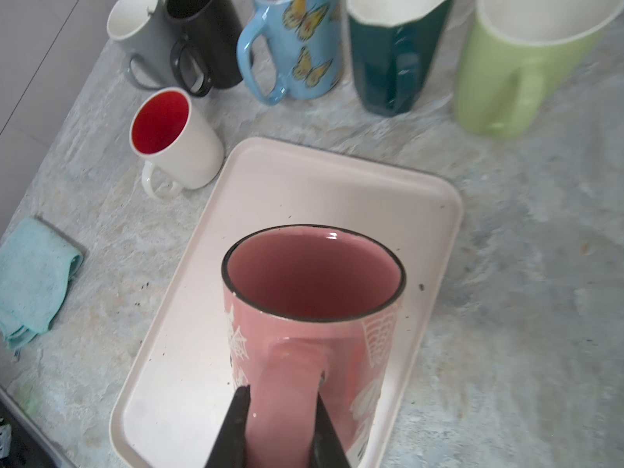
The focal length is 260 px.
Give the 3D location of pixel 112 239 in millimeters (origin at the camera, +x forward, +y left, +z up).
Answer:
(353, 295, -7)

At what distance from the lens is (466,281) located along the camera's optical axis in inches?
10.18

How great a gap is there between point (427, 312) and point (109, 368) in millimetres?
374

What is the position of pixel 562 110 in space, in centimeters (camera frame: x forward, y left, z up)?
(29.3, -23.4, 10.8)

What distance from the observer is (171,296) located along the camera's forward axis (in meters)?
0.30

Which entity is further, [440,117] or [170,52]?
[170,52]

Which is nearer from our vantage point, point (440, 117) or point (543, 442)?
point (543, 442)

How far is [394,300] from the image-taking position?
0.347ft

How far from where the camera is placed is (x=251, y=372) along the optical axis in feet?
0.33

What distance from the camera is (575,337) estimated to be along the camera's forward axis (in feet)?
0.77

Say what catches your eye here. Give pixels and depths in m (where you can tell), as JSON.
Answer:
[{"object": "pink mug", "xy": [312, 284]}, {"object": "blue-green cloth", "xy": [27, 279], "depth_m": 0.347}, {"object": "pale tray", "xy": [282, 178], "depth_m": 0.326}]

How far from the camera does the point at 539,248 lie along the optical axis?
0.847ft

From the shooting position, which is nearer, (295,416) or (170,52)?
(295,416)

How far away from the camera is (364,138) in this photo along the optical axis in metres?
0.32

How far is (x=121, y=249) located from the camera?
34.4cm

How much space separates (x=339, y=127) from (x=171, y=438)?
1.254 ft

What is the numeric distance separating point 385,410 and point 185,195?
332 millimetres

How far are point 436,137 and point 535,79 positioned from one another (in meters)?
0.10
